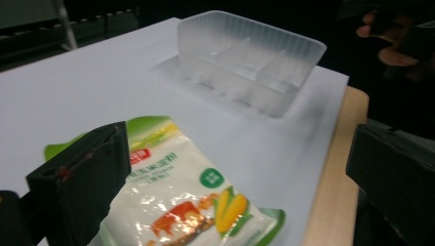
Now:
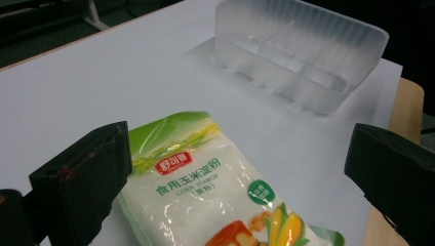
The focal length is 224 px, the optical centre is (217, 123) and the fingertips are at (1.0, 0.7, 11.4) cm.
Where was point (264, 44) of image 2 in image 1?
[221, 56]
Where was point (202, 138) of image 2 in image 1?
[161, 137]
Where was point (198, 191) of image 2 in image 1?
[153, 179]
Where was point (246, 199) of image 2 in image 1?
[197, 184]
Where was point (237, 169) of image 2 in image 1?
[192, 161]
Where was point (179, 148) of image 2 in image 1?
[139, 145]
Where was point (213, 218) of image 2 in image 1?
[165, 200]
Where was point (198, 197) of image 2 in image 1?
[152, 184]
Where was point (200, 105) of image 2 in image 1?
[165, 111]
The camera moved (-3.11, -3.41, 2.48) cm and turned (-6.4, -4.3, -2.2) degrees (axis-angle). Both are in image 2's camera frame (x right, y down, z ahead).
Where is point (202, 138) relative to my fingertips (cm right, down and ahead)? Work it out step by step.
Match in image 1: (161, 137)
Lens distortion: small
Corrected for the turn = (161, 137) rotated by (6.4, 4.3, 2.2) degrees = (179, 110)
Parallax in y = 110 − 138 = -28 px
Pixels from centre = 110 − 123 = -13 px
Depth = (focal length × move down − pixels from centre × move ahead) / parallax = (224 × (-3.41) − (-13) × 2.48) / (-28) = (-763.84 − (-32.24)) / (-28) = -731.6 / (-28) = 26.1 cm
Right of the camera = (x − centre x) × depth / focal length = (202 − 217) × 26.1 / 224 = -1.7 cm
Down from the camera = (y − centre y) × depth / focal length = (138 − 123) × 26.1 / 224 = 1.7 cm
Offset = (right, down, depth) − fingertips = (-1.7, 1.7, 26.1) − (1.0, 0.7, 11.4) = (-2.7, 1.0, 14.7) cm
Between the fingers? no
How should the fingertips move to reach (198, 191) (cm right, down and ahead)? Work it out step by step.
Match in image 1: (153, 179)
Lens distortion: small
Corrected for the turn = (153, 179) rotated by (6.4, 4.3, 2.2) degrees = (170, 150)
Parallax in y = 150 − 191 = -41 px
Pixels from centre = 150 − 123 = 27 px
Depth = (focal length × move down − pixels from centre × move ahead) / parallax = (224 × (-3.41) − 27 × 2.48) / (-41) = (-763.84 − 66.96) / (-41) = -830.8 / (-41) = 20.3 cm
Right of the camera = (x − centre x) × depth / focal length = (198 − 217) × 20.3 / 224 = -1.7 cm
Down from the camera = (y − centre y) × depth / focal length = (191 − 123) × 20.3 / 224 = 6.2 cm
Offset = (right, down, depth) − fingertips = (-1.7, 6.2, 20.3) − (1.0, 0.7, 11.4) = (-2.7, 5.5, 8.9) cm
Between the fingers? no
